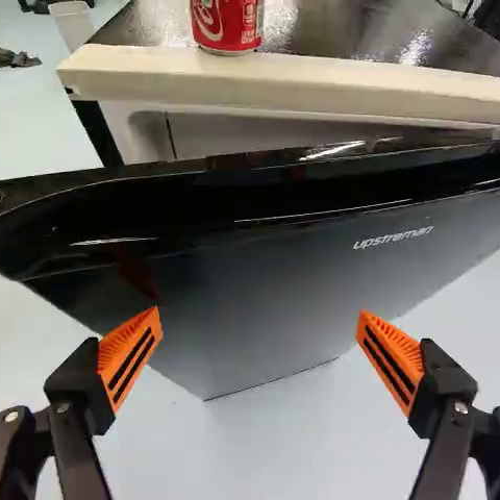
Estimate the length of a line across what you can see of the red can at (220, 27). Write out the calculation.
True size ≈ 5.3 cm
Edges: (193, 27), (260, 27)
Apparent size = 260 - 193 = 67 px
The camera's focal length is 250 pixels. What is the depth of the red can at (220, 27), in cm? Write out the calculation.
Depth = focal length × true size / apparent size = 250 × 5.3 / 67 = 19.8 cm
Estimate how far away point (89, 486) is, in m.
0.076
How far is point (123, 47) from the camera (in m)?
0.204
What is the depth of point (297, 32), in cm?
25.4
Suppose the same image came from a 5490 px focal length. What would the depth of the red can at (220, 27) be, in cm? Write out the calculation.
Depth = focal length × true size / apparent size = 5490 × 5.3 / 67 = 434.3 cm
